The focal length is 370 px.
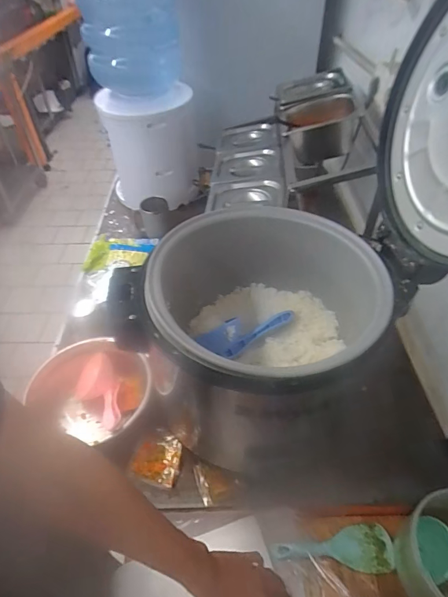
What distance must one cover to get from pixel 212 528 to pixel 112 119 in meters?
0.99

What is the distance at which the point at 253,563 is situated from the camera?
0.54 metres

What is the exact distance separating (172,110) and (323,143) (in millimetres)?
442

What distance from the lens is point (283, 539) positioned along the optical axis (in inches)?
23.90

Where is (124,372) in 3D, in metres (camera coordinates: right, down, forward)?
(-0.207, 0.155, 0.773)

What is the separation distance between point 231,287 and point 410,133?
1.313ft

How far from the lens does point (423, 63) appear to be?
511 millimetres

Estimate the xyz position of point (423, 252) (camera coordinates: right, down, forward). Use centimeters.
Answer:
(27.4, -6.3, 50.9)

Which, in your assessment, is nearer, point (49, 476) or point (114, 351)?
point (49, 476)

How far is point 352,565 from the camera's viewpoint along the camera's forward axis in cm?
59.0

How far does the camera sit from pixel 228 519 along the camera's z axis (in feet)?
2.07

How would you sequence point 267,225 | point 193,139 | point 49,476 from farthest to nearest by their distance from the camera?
point 193,139 → point 267,225 → point 49,476

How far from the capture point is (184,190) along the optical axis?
1201mm

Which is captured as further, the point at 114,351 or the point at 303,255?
the point at 114,351

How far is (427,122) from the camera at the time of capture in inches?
20.39

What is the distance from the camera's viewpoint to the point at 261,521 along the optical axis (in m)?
0.62

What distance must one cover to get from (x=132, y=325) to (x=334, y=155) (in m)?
0.64

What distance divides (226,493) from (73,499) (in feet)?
1.04

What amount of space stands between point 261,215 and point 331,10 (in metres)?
0.86

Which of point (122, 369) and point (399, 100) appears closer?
point (399, 100)

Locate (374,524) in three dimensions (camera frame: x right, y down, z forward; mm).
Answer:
(256, 385, 633)

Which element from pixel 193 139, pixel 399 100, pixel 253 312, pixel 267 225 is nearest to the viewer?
pixel 399 100

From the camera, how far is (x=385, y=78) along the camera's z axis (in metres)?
0.79
